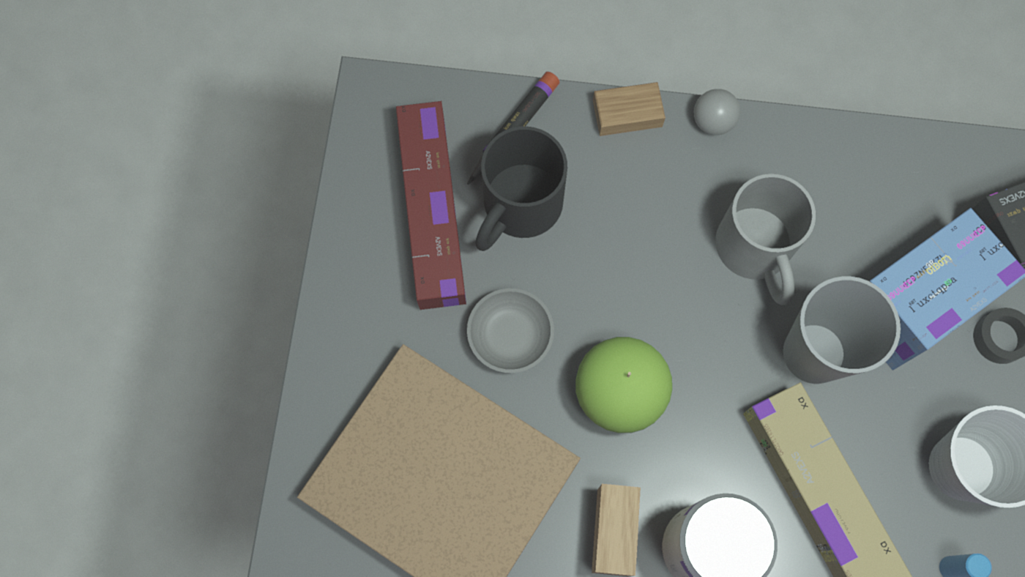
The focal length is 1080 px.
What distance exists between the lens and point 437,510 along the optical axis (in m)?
0.90

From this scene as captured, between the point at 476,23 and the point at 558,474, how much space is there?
1089 mm

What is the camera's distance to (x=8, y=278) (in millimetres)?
1691

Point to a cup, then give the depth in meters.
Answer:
[983, 458], 0.932 meters

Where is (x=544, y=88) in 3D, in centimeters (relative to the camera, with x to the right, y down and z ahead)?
(3.0, -18.8, 101.6)

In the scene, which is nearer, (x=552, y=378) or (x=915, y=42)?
(x=552, y=378)

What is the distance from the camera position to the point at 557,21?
181.2cm

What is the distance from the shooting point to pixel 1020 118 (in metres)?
1.76

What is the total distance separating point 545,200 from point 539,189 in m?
0.09

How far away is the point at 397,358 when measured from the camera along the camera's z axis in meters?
0.94

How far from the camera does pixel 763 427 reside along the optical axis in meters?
0.91

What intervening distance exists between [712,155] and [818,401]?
0.25 m

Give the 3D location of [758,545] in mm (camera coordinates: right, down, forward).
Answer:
(185, 194, 810)

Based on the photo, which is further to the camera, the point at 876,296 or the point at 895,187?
the point at 895,187

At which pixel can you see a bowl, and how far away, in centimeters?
[510, 330], 96.5 centimeters

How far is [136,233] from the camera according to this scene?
1710 millimetres

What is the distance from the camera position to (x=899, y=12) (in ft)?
5.95

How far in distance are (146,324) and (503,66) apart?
2.324 ft

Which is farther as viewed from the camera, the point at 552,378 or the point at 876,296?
the point at 552,378
